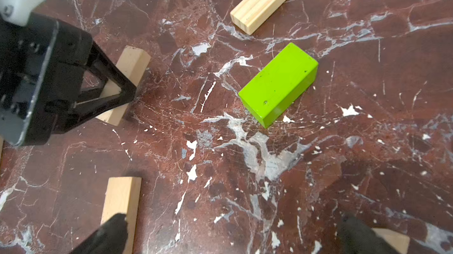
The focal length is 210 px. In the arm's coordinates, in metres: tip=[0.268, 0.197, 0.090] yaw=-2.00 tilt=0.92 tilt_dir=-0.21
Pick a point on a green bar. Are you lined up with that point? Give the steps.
Green bar: at (286, 77)
Spot straight below the gripper: (256, 215)
Offset right in the picture ~ 0.033 m
Offset up in the picture ~ 0.093 m
Picture right, in the arm's axes = (cos(yaw), sin(yaw)) = (cos(-2.00), sin(-2.00)) = (-0.416, -0.909)
Picture up, in the arm's axes = (-sin(yaw), cos(yaw)) = (0.909, -0.416)
Move = offset right * picture right + offset up * picture up = 0.033 * (-0.416, -0.909) + 0.093 * (0.909, -0.416) = (0.071, -0.069) m
Goal = tip + move = (0.268, 0.197) + (0.071, -0.069) = (0.339, 0.128) m
Distance to move = sqrt(0.071**2 + (-0.069)**2) = 0.099 m
Lined up (within 0.02 m)? 0.099 >= 0.02, so no
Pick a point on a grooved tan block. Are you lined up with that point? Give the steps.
Grooved tan block: at (256, 7)
Spot straight below the gripper: (256, 215)
Offset right in the picture ~ 0.012 m
Offset up in the picture ~ 0.179 m
Picture right, in the arm's axes = (cos(yaw), sin(yaw)) = (cos(-2.00), sin(-2.00)) = (-0.416, -0.909)
Picture up, in the arm's axes = (-sin(yaw), cos(yaw)) = (0.909, -0.416)
Move = offset right * picture right + offset up * picture up = 0.012 * (-0.416, -0.909) + 0.179 * (0.909, -0.416) = (0.158, -0.085) m
Goal = tip + move = (0.268, 0.197) + (0.158, -0.085) = (0.426, 0.112) m
Distance to move = sqrt(0.158**2 + (-0.085)**2) = 0.179 m
Lined up (within 0.02 m)? 0.179 >= 0.02, so no
